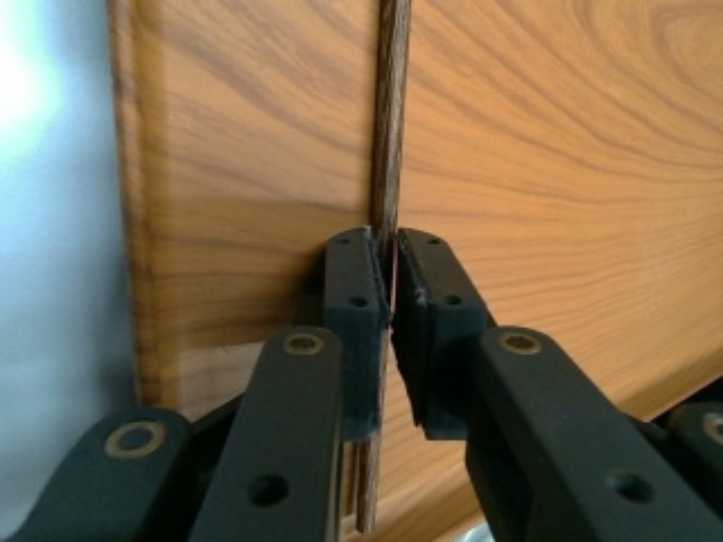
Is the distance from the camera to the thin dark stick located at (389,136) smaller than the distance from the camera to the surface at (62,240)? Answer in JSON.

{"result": false}

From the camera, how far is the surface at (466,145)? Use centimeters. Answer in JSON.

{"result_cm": 12.2}

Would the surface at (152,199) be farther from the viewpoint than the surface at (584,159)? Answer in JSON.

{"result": false}

